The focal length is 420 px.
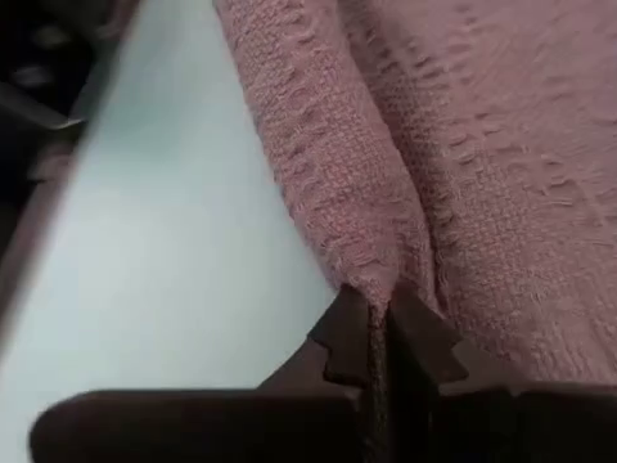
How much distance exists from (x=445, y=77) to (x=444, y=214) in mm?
56

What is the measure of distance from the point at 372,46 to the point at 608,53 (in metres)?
0.084

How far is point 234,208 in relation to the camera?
13.3 centimetres

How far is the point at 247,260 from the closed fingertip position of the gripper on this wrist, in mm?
39

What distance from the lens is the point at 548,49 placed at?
0.485ft

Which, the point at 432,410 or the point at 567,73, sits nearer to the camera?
the point at 432,410

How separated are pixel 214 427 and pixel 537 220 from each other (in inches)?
4.88

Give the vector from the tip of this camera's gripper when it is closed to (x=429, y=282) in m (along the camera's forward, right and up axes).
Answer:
(0.003, 0.018, 0.005)

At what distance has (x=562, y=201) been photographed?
130 millimetres

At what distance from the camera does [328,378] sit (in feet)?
0.199

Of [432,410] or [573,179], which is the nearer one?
[432,410]

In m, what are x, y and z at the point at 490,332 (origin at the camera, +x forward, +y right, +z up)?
(0.110, 0.049, -0.027)

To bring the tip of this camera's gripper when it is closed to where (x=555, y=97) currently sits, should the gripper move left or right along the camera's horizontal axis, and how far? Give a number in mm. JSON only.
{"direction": "right", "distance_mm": 73}

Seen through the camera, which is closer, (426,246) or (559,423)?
(559,423)

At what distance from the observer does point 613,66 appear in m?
0.141

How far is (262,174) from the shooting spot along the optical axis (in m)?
0.134

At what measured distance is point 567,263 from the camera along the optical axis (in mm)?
121

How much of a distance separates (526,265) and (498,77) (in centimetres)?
7.3

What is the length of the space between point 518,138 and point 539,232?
36 millimetres

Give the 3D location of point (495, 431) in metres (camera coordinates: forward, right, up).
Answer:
(0.042, 0.019, -0.021)

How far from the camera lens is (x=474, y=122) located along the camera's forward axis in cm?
14.5

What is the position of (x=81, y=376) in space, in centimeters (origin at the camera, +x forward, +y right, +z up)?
(13.6, -7.3, -4.6)

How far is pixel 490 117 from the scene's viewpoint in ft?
0.475

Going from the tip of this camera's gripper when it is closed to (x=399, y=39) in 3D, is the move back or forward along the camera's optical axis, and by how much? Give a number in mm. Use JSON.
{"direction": "forward", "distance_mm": 51}

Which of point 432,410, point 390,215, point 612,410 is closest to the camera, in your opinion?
point 612,410

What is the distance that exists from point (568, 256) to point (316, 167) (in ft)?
0.264

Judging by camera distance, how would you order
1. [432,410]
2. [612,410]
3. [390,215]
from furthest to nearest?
1. [390,215]
2. [432,410]
3. [612,410]
